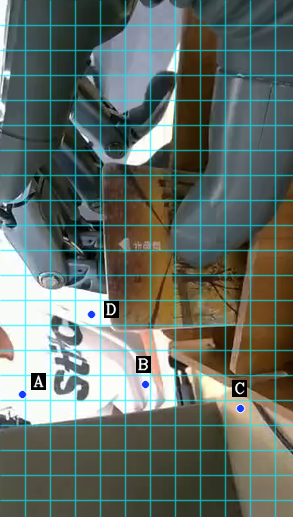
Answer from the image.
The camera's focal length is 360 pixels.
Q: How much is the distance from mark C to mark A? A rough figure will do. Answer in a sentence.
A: A straight line from mark C to mark A would be 635 mm long.
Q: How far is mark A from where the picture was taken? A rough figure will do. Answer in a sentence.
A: Mark A lies at roughly 822 mm from the camera.
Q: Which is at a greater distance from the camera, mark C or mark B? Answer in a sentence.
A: Comparing mark B and mark C, the more distant object is mark B.
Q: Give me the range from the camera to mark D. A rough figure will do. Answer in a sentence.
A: Along the camera's viewing axis, mark D is 645 mm out.
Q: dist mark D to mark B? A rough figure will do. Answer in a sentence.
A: Mark D and mark B are 201 mm apart.
